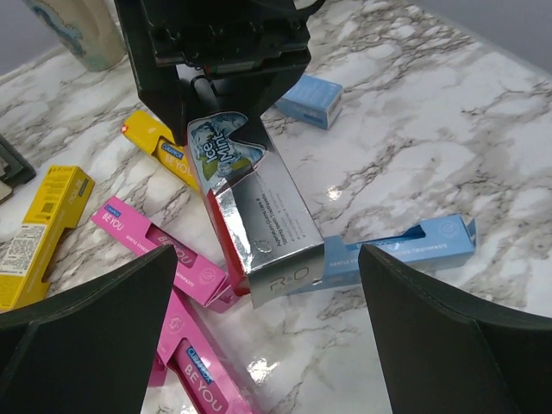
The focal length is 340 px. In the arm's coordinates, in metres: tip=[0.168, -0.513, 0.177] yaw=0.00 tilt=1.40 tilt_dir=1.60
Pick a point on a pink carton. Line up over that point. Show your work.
Pink carton: pixel (200, 279)
Going straight down, the gripper lands at: (278, 281)
Offset right in the picture ≈ -0.078 m
Offset up in the picture ≈ 0.031 m
Picture right, in the arm's axes = (cos(yaw), sin(yaw)) = (cos(0.00), sin(0.00)) = (1.000, 0.000)
Picture up, in the arm's axes = (-sin(yaw), cos(yaw)) = (0.000, 1.000)
Move = offset right × picture right + offset up × picture up = -0.078 × (1.000, 0.000) + 0.031 × (0.000, 1.000) = (-0.078, 0.031) m
Target = tip + move = (0.168, -0.513) + (-0.078, 0.031) = (0.090, -0.482) m
Distance to move = √((-0.078)² + 0.031²) = 0.084 m
Already lined up (within 0.02 m)? 0.084 ≥ 0.02, so no
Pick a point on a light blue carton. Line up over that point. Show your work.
Light blue carton: pixel (313, 103)
Going straight down, the gripper lands at: (278, 281)
Offset right in the picture ≈ 0.024 m
Offset up in the picture ≈ 0.213 m
Picture right, in the arm's axes = (cos(yaw), sin(yaw)) = (cos(0.00), sin(0.00)) = (1.000, 0.000)
Picture up, in the arm's axes = (-sin(yaw), cos(yaw)) = (0.000, 1.000)
Move = offset right × picture right + offset up × picture up = 0.024 × (1.000, 0.000) + 0.213 × (0.000, 1.000) = (0.024, 0.213) m
Target = tip + move = (0.168, -0.513) + (0.024, 0.213) = (0.192, -0.300) m
Distance to move = √(0.024² + 0.213²) = 0.214 m
Already lined up (within 0.02 m)? 0.214 ≥ 0.02, so no
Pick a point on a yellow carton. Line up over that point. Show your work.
Yellow carton: pixel (60, 200)
Going straight down, the gripper lands at: (278, 281)
Offset right in the picture ≈ -0.249 m
Offset up in the picture ≈ 0.128 m
Picture right, in the arm's axes = (cos(yaw), sin(yaw)) = (cos(0.00), sin(0.00)) = (1.000, 0.000)
Picture up, in the arm's axes = (-sin(yaw), cos(yaw)) = (0.000, 1.000)
Move = offset right × picture right + offset up × picture up = -0.249 × (1.000, 0.000) + 0.128 × (0.000, 1.000) = (-0.249, 0.128) m
Target = tip + move = (0.168, -0.513) + (-0.249, 0.128) = (-0.081, -0.385) m
Distance to move = √((-0.249)² + 0.128²) = 0.280 m
Already lined up (within 0.02 m)? 0.280 ≥ 0.02, so no
